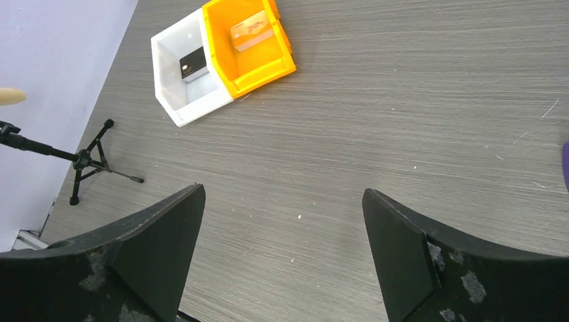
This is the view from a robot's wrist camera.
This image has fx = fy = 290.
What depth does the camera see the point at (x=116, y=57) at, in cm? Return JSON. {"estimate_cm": 72.2}
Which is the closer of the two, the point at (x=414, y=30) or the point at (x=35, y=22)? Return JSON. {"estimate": "point at (x=414, y=30)"}
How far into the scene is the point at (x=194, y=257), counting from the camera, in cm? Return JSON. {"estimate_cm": 47.3}
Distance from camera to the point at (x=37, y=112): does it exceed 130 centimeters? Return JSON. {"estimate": false}
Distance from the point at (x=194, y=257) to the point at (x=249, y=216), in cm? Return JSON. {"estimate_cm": 11.8}
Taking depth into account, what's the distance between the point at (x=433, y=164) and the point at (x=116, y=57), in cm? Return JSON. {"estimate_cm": 75.7}
